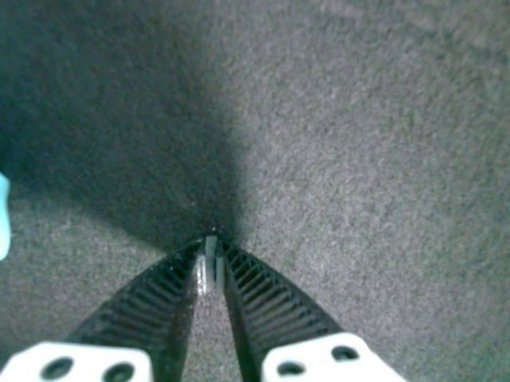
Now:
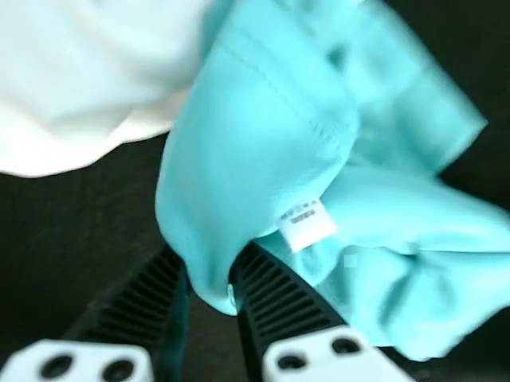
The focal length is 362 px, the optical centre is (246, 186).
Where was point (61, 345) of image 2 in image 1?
on the gripper
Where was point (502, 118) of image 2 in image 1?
out of view
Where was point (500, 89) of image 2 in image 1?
out of view
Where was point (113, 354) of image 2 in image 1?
on the gripper
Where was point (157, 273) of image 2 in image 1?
on the gripper
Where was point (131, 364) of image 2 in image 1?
on the gripper
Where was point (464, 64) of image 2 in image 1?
out of view
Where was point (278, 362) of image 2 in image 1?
on the gripper
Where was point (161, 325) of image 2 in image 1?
on the gripper
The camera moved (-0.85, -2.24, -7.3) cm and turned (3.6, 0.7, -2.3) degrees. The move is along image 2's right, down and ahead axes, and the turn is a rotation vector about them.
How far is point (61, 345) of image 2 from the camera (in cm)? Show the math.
Same point in image 1: it moves with the camera, so can't triangulate
Depth by eye ≈ 7.2 cm
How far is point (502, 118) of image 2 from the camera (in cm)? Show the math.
Same point in image 1: out of view, so can't triangulate
Depth by eye ≈ 17.0 cm
